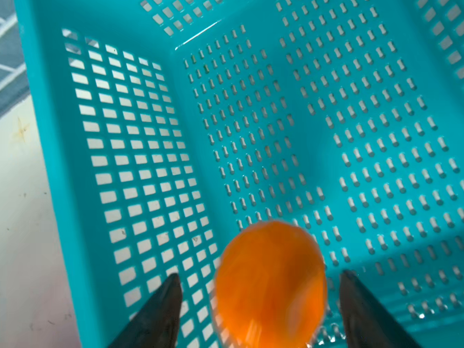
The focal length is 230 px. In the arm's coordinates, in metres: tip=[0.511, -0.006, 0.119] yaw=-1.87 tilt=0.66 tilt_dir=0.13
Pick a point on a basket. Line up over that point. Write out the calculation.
Basket: at (386, 113)
Where the gripper would land: (290, 232)
Offset right in the picture ≈ 0.073 m
Offset up in the picture ≈ 0.084 m
Picture right, in the arm's axes = (cos(yaw), sin(yaw)) = (cos(-1.87), sin(-1.87)) = (-0.295, -0.956)
Picture up, in the arm's axes = (-sin(yaw), cos(yaw)) = (0.956, -0.295)
Move = offset right · picture right + offset up · picture up = 0.073 · (-0.295, -0.956) + 0.084 · (0.956, -0.295) = (0.059, -0.095) m
Goal = tip + move = (0.511, -0.006) + (0.059, -0.095) = (0.570, -0.101) m
Length of the move = √(0.059² + (-0.095)²) = 0.112 m
Lined up before the move (within 0.02 m)? 0.112 ≥ 0.02, so no
